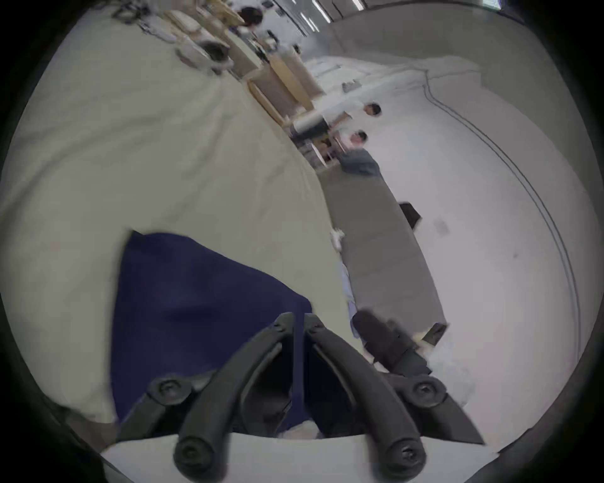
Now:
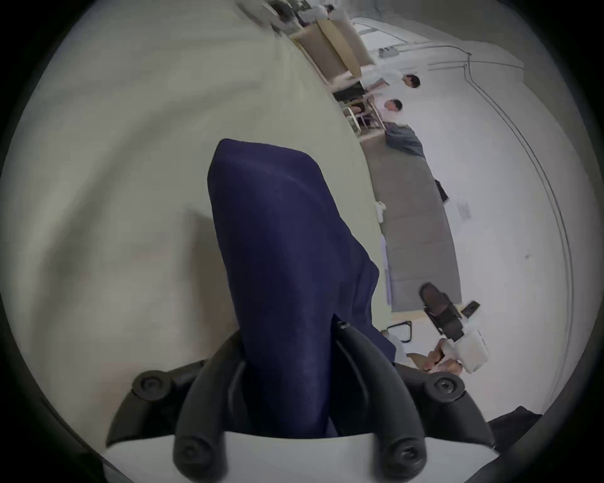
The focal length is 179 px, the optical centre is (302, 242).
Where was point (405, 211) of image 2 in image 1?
[366, 234]
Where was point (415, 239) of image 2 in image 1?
[380, 262]
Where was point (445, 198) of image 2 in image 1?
[418, 218]
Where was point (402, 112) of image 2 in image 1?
[367, 143]
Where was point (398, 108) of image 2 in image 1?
[363, 140]
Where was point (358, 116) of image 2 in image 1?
[324, 152]
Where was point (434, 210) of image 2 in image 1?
[398, 228]
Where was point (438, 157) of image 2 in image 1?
[408, 179]
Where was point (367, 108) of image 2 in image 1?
[333, 143]
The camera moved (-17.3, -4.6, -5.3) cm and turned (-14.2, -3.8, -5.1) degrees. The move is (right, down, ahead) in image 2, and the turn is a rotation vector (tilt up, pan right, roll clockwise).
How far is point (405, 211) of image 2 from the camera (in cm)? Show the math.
In image 1: (366, 234)
Lens distortion: too large to triangulate
Depth: about 85.7 cm
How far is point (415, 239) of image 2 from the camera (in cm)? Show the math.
In image 1: (380, 262)
Lens distortion: too large to triangulate
Depth: about 80.5 cm
